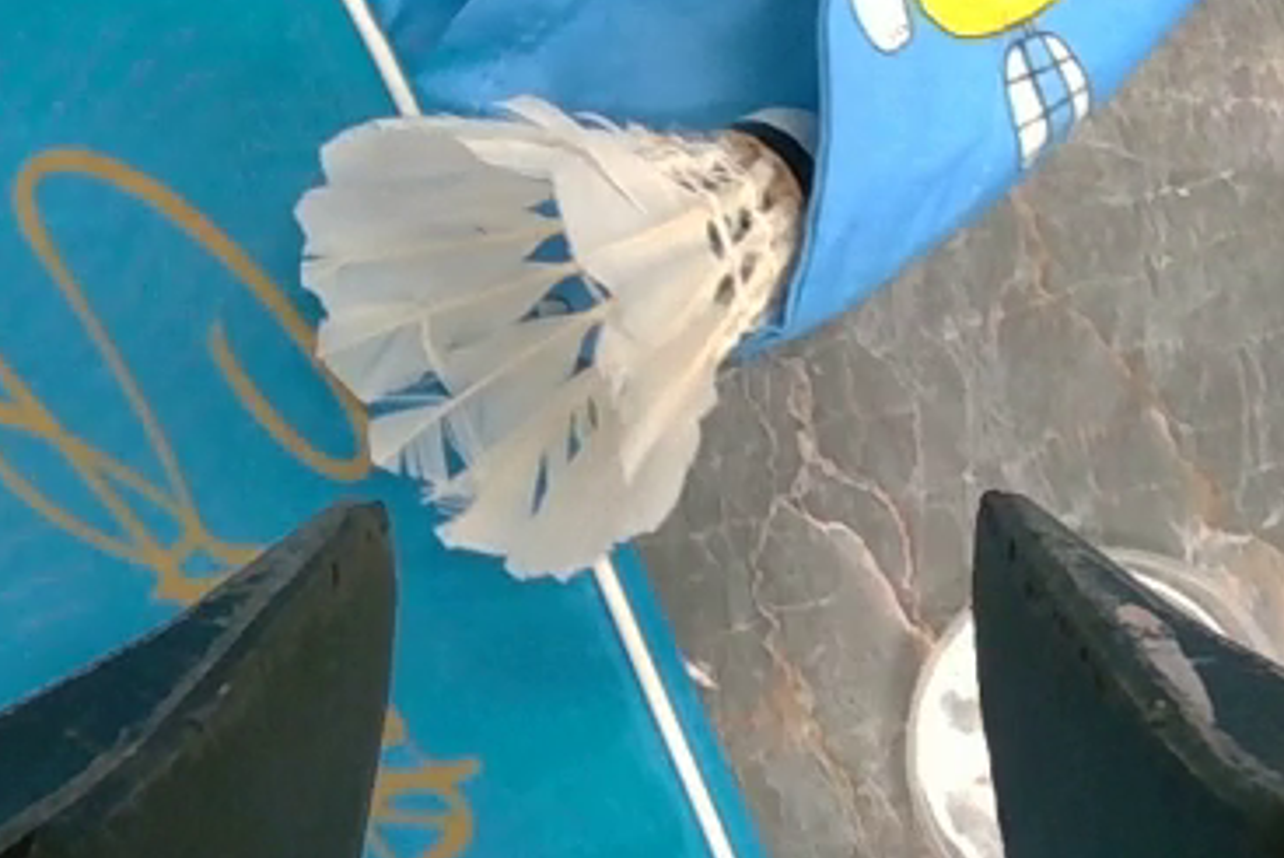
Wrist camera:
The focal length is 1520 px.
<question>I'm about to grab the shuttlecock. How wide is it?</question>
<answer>Maybe 6.1 cm.</answer>
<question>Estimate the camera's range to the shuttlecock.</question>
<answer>22.4 cm or so.</answer>
